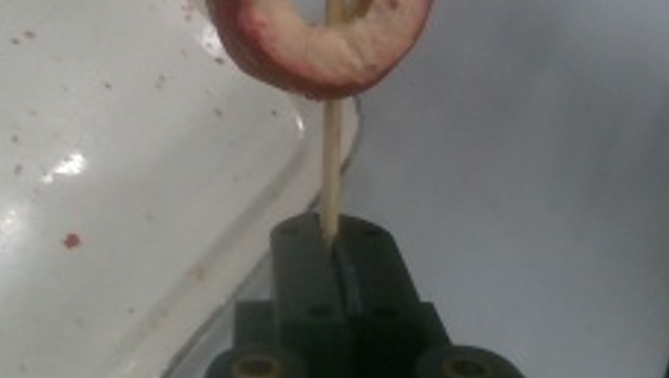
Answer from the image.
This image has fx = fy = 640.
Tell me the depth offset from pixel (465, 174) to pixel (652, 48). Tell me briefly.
Pixel (652, 48) is 4 inches farther back.

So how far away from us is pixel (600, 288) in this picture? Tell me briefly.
It's about 9 inches away.

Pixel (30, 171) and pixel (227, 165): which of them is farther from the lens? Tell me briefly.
Looks like pixel (227, 165).

